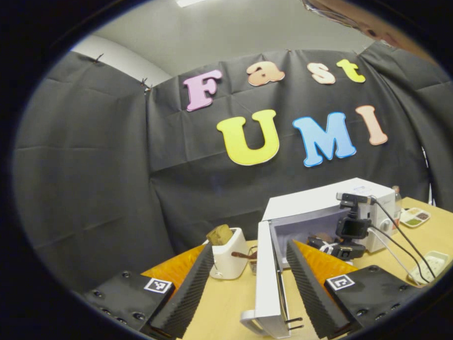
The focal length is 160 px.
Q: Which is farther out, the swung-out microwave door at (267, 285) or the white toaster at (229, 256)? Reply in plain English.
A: Of the swung-out microwave door at (267, 285) and the white toaster at (229, 256), the one with the larger depth is the white toaster.
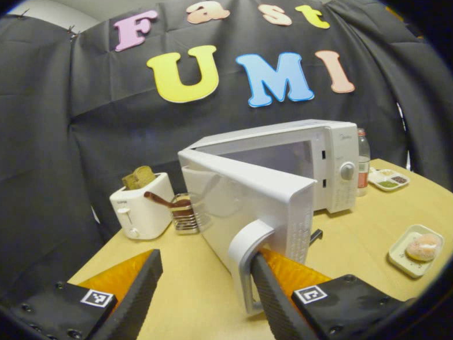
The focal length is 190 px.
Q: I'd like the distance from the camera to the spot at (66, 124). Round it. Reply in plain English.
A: The camera sees the spot at (66, 124) at a depth of 62 centimetres.
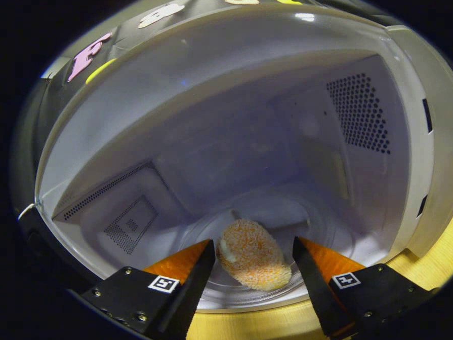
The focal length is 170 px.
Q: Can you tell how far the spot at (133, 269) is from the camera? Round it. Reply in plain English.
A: The scene depth at the spot at (133, 269) is 7 centimetres.
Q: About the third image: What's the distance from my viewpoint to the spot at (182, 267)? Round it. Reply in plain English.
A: The range from the camera to the spot at (182, 267) is 9 centimetres.
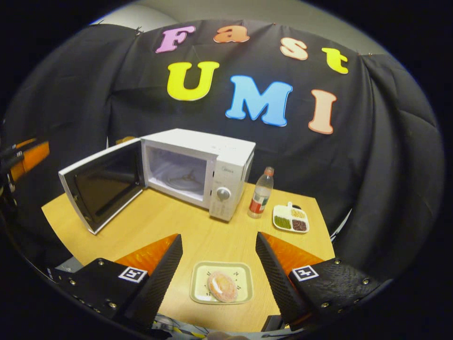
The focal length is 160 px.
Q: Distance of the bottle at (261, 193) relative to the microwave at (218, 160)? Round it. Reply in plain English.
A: The 3D distance between the microwave at (218, 160) and the bottle at (261, 193) comes to 20 centimetres.
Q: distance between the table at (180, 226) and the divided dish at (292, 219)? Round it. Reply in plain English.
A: As the crow flies, the table at (180, 226) to the divided dish at (292, 219) is 42 centimetres.
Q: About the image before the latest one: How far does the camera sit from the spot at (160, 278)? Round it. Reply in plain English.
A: The distance between the lens and the spot at (160, 278) is 7 centimetres.
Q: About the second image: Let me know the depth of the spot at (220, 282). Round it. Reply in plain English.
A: In camera coordinates, the spot at (220, 282) has a depth of 30 centimetres.
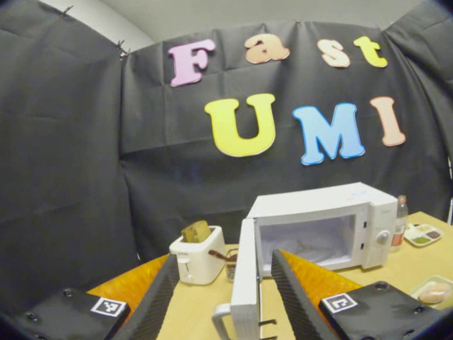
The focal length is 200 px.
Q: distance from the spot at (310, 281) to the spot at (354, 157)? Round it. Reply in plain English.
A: A string stretched from the spot at (310, 281) to the spot at (354, 157) would measure 93 centimetres.
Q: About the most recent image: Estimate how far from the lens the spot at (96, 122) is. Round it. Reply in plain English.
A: The spot at (96, 122) sits 79 centimetres from the camera.
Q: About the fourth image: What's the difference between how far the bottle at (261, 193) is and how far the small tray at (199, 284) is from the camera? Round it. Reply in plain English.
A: Relative to the camera, the bottle at (261, 193) is deeper than the small tray at (199, 284) by 23 centimetres.
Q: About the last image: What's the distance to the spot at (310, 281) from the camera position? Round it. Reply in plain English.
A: The camera sees the spot at (310, 281) at a depth of 9 centimetres.
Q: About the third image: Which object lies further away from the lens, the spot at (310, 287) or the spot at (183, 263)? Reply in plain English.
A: Checking the spot at (310, 287) against the spot at (183, 263), the farther from the camera turns out to be the spot at (183, 263).
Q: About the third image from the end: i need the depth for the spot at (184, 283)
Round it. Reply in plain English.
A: Judging by eye, the spot at (184, 283) is 7 centimetres from the camera.
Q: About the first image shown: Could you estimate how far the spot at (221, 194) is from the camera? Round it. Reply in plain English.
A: The spot at (221, 194) lies at roughly 82 centimetres from the camera.
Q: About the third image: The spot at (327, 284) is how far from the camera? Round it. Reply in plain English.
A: Relative to the camera, the spot at (327, 284) sits at a depth of 5 centimetres.
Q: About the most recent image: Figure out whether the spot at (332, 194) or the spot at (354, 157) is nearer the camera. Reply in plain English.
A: Of the spot at (354, 157) and the spot at (332, 194), the shallower in depth is the spot at (332, 194).
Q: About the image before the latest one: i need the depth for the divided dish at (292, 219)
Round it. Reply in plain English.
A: The divided dish at (292, 219) appears at a camera distance of 53 centimetres.
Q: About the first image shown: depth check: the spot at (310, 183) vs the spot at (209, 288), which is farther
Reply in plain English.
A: When the spot at (310, 183) and the spot at (209, 288) are compared by camera distance, the farther is the spot at (310, 183).
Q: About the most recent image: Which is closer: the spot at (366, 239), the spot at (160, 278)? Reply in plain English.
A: Of the spot at (366, 239) and the spot at (160, 278), the shallower in depth is the spot at (160, 278).
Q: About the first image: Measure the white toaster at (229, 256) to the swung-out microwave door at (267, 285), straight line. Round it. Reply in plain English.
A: The vector from the white toaster at (229, 256) to the swung-out microwave door at (267, 285) has a length of 33 centimetres.
